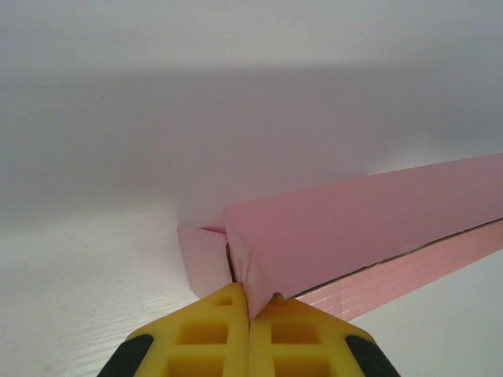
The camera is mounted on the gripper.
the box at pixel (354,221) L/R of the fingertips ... right
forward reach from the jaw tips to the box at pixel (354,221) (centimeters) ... 1
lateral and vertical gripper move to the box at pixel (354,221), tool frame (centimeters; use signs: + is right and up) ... [3, 2]
